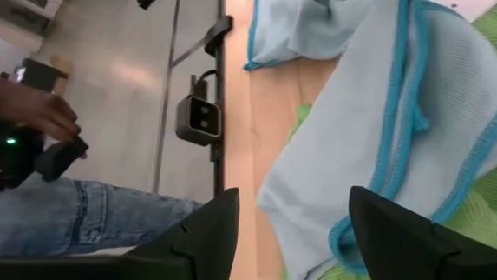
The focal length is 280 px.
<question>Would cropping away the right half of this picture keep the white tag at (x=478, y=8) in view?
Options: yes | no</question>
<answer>no</answer>
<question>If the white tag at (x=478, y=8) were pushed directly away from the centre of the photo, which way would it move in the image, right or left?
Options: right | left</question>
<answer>right</answer>
